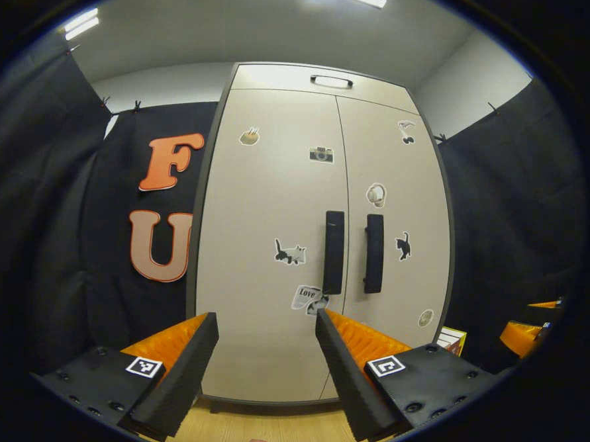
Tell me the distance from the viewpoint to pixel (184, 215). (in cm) 72.2 centimeters
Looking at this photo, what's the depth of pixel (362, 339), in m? 0.104 meters
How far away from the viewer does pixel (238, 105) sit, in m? 0.387 meters
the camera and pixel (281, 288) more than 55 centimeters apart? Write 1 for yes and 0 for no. 0
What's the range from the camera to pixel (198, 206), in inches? 13.1 inches
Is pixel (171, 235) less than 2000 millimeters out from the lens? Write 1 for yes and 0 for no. 1
